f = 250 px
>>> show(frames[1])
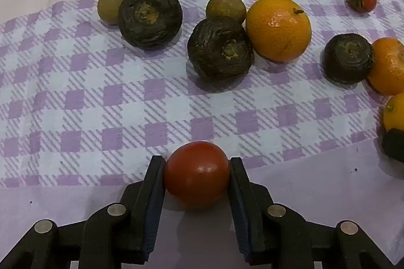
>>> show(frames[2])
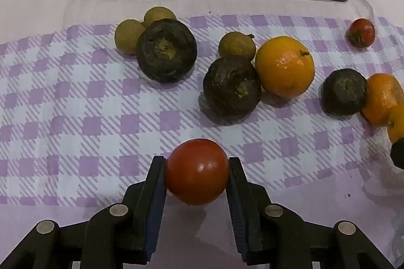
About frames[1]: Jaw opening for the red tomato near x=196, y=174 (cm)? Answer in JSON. {"answer_cm": 2.9}
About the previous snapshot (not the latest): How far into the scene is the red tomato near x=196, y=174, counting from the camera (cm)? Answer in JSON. {"answer_cm": 10.1}
